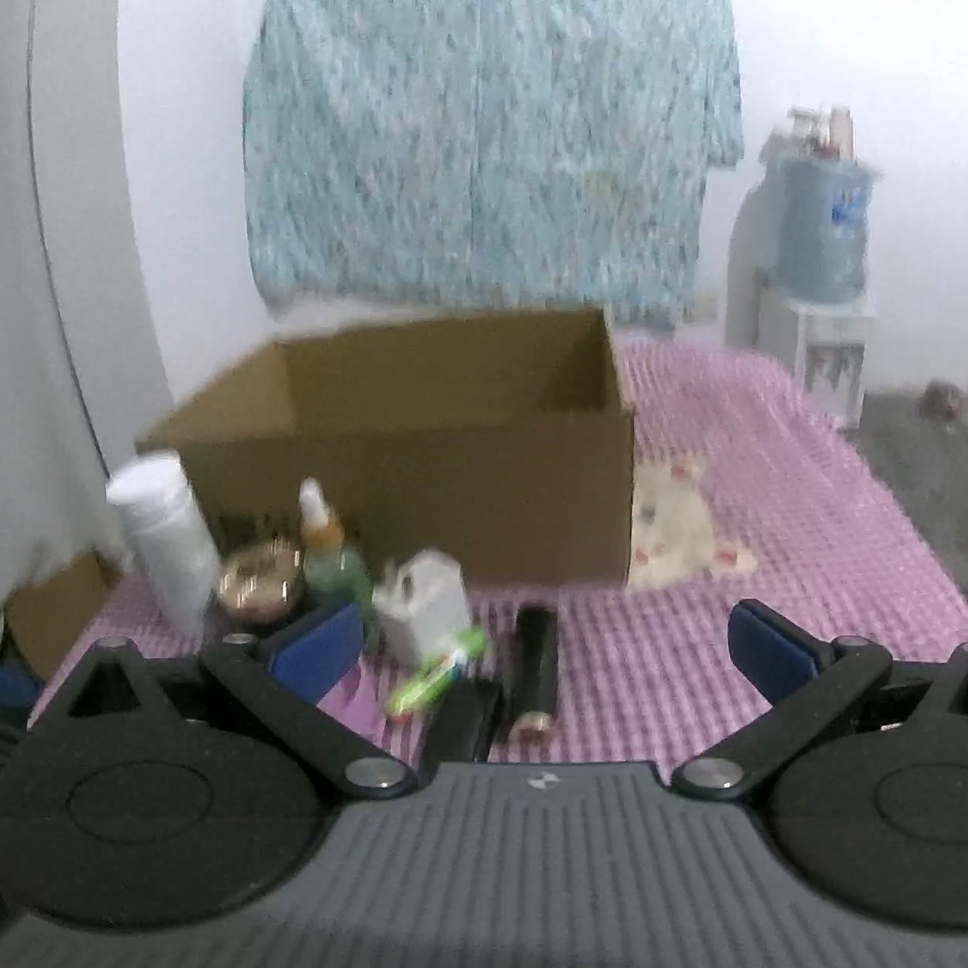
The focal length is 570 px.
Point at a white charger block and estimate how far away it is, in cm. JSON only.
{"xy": [423, 608], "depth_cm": 25.6}
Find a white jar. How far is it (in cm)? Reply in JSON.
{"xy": [150, 493], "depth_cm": 25.0}
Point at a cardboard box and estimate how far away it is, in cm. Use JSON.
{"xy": [479, 438], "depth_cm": 27.2}
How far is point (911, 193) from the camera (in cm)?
133.9
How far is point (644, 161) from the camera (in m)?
1.34
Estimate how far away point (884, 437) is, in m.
1.49
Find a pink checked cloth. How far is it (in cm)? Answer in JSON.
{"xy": [649, 684], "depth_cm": 26.3}
